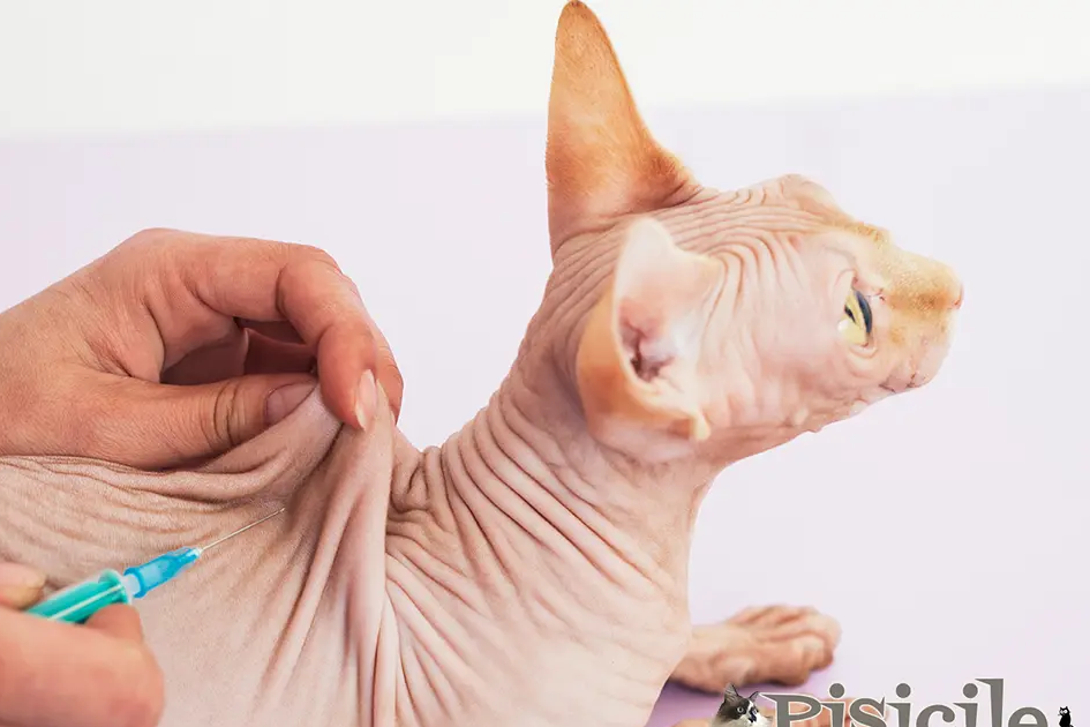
The estimated depth of the needle from the camera is 55 centimetres.
The spot at pixel (x=419, y=631) is at a depth of 55 centimetres.
For the spot at pixel (x=888, y=275) versus the spot at pixel (x=1060, y=449), the deeper object is the spot at pixel (x=1060, y=449).
The picture puts the syringe at a depth of 50 centimetres.
The estimated depth of the spot at pixel (x=179, y=414) from the camera is 57 centimetres.
